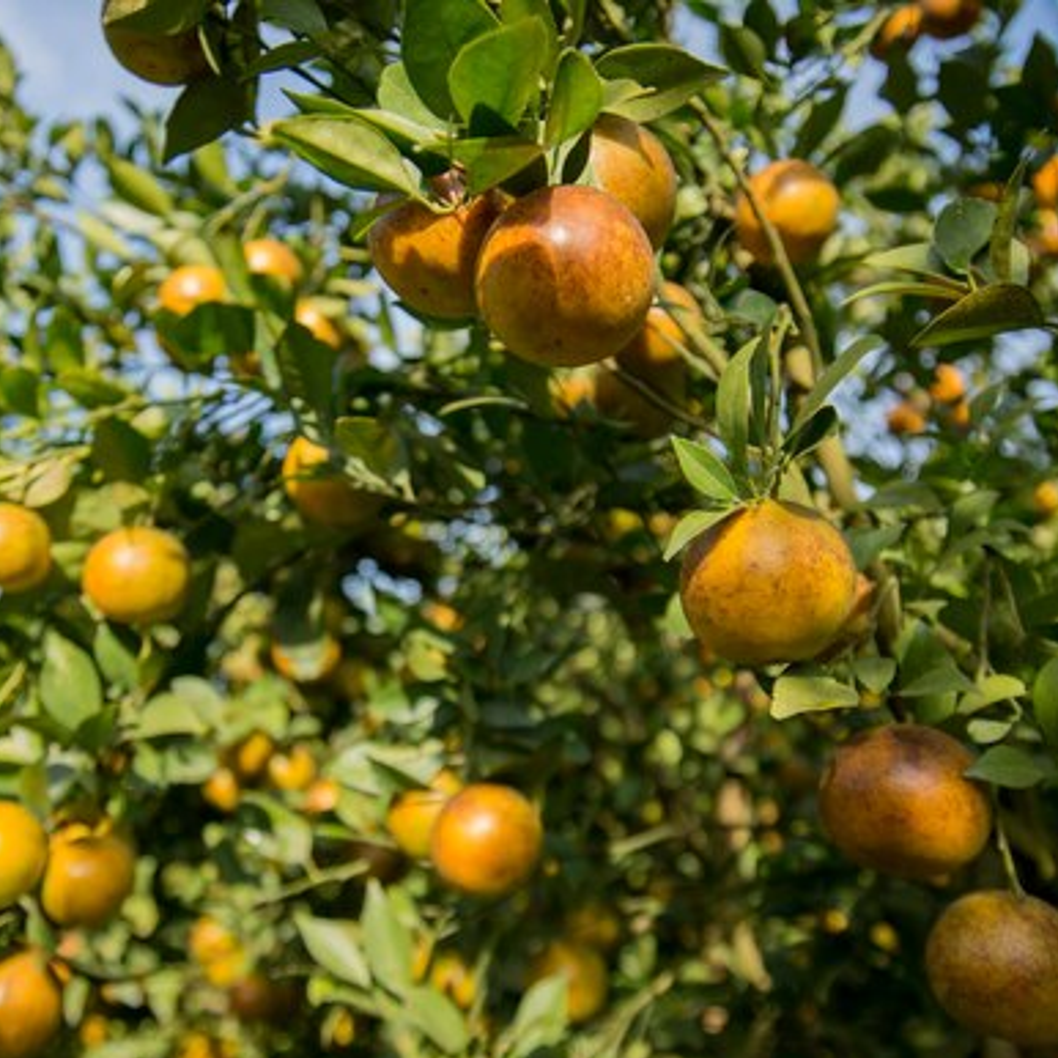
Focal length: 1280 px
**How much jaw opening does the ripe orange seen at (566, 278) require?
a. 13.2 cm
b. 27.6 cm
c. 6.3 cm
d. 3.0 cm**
c

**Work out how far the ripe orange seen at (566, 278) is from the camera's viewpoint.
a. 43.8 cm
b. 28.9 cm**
a

